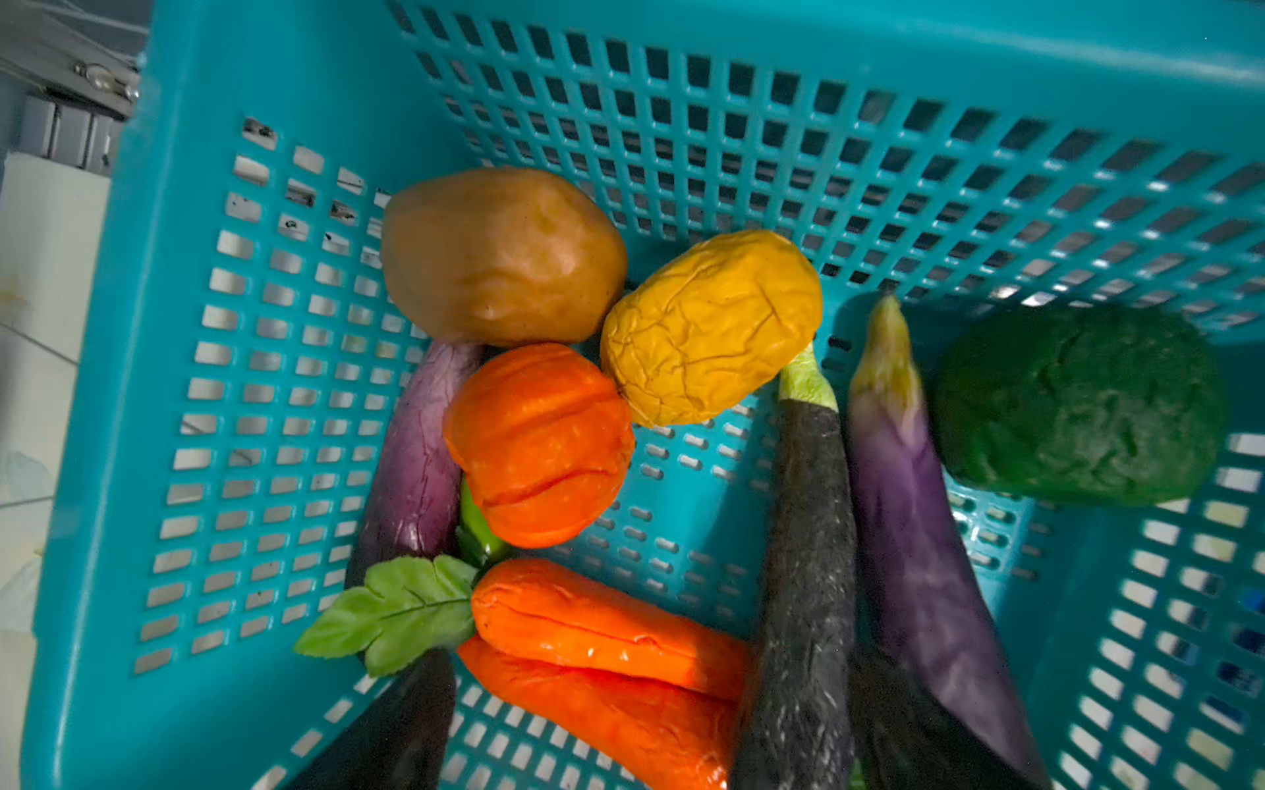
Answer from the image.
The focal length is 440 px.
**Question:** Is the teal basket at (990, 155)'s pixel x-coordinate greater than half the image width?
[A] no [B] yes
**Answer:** B

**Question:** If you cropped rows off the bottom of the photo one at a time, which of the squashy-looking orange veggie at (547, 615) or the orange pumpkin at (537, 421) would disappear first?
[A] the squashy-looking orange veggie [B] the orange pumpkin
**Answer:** A

